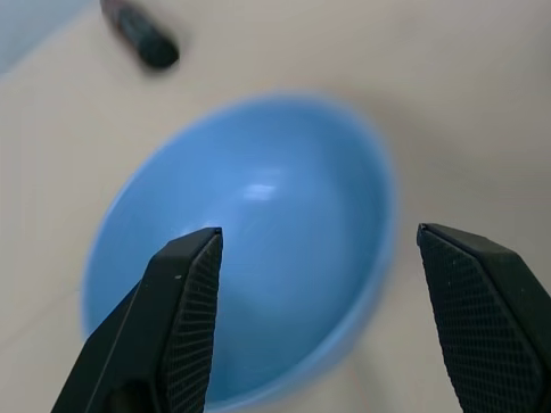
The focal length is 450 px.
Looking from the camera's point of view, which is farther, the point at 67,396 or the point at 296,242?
the point at 296,242

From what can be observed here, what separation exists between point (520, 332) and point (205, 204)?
0.208 metres

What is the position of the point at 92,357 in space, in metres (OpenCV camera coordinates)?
(-0.026, 0.021, 0.063)

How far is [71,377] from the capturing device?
0.061m

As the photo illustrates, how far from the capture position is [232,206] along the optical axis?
0.255 metres

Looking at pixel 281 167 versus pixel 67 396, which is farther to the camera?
pixel 281 167

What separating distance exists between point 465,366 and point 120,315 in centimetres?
6.0

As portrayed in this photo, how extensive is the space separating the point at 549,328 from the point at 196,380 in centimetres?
5.4

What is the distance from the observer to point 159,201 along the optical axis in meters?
0.252

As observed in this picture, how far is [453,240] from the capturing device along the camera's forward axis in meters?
0.085

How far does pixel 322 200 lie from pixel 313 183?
12 millimetres

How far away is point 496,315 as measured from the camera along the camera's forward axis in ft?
0.220

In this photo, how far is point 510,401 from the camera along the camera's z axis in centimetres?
6.5

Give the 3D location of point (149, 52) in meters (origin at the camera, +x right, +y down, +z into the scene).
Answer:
(-0.110, -0.135, 0.393)

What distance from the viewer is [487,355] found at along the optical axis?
7.1 centimetres

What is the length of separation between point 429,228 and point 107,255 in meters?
0.175

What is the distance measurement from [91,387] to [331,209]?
171 millimetres

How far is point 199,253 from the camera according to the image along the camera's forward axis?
0.082 m

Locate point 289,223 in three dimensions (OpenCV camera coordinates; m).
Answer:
(0.007, 0.009, 0.232)

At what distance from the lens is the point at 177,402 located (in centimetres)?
6.5
